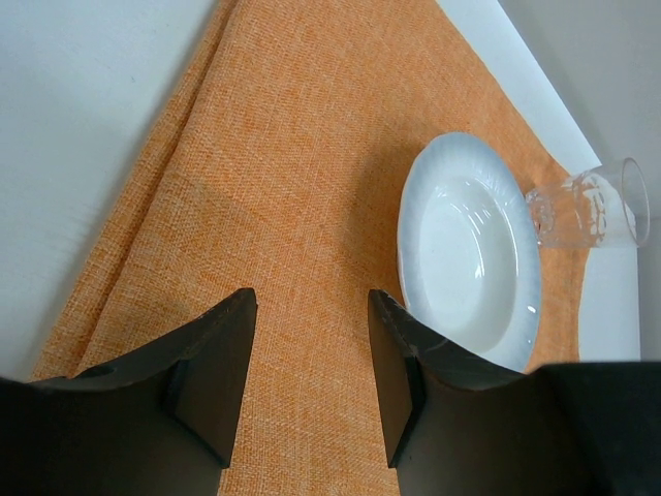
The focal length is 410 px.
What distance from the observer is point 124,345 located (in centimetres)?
14.7

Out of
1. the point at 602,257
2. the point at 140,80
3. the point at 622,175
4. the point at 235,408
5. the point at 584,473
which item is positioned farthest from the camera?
the point at 602,257

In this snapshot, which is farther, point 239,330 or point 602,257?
point 602,257

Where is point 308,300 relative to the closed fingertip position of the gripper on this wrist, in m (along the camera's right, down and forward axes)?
(-0.008, 0.008, 0.066)

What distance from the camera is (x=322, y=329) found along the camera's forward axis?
220 mm

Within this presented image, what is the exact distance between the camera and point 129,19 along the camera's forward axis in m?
0.179

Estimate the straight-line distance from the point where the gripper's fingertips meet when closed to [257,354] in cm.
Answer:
6.2

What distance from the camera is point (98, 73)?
0.550 ft

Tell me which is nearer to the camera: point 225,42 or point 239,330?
point 239,330

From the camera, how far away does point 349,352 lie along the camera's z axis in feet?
0.757

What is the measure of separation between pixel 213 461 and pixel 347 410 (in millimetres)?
136

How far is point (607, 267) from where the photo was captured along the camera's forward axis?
1.990 feet

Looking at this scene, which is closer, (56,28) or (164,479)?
(164,479)

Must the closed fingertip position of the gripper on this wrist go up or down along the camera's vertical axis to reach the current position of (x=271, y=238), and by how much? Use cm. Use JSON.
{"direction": "up", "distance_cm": 2.4}

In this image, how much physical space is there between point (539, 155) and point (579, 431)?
0.460 meters

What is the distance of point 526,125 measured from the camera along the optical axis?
41.4 centimetres

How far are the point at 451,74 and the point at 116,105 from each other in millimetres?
266

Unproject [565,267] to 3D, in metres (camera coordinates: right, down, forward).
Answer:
(0.260, 0.015, 0.450)

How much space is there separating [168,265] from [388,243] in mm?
144

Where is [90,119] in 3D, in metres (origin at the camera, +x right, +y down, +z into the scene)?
(-0.099, -0.055, 0.163)

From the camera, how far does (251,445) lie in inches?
7.10

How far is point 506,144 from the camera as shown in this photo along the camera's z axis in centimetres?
39.0

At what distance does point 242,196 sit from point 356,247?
0.080 m

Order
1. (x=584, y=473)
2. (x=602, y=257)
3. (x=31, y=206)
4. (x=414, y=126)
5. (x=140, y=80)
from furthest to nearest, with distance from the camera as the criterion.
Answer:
(x=602, y=257), (x=414, y=126), (x=140, y=80), (x=31, y=206), (x=584, y=473)

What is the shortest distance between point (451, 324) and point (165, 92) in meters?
0.233

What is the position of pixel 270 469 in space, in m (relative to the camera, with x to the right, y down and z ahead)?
(-0.029, 0.099, 0.184)

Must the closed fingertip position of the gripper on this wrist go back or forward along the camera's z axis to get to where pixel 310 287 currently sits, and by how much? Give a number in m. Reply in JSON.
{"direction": "forward", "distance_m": 0.068}
